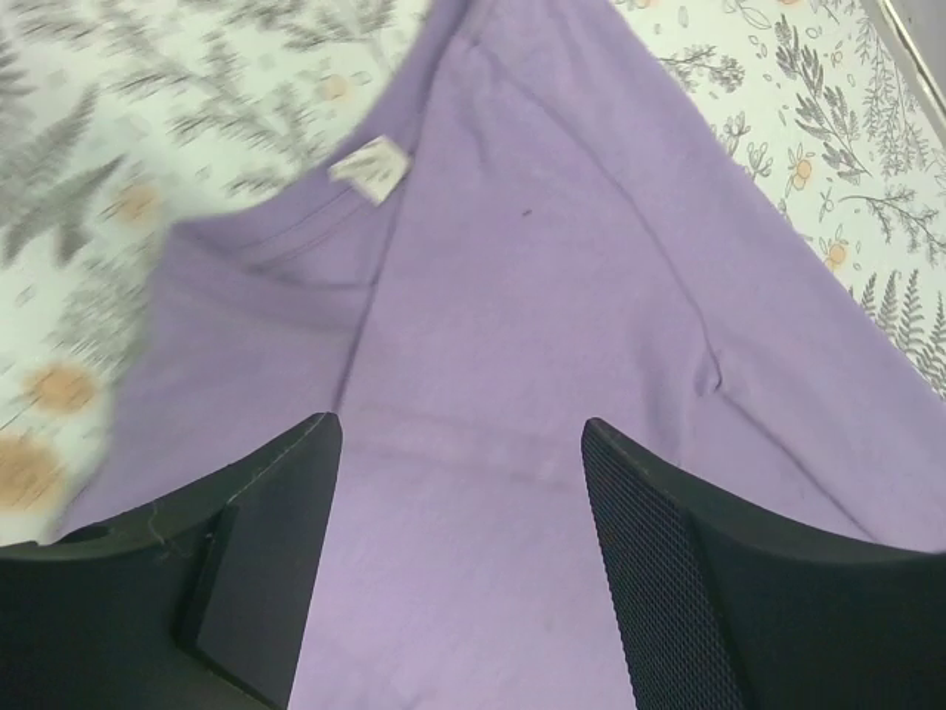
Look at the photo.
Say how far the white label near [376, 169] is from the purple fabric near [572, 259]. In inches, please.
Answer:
4.2 inches.
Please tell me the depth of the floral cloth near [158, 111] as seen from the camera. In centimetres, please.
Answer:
23.2 centimetres.
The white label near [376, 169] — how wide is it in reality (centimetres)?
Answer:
2.4 centimetres.
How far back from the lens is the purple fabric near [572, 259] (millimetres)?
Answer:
297 millimetres.
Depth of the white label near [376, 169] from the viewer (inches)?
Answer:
10.3 inches.
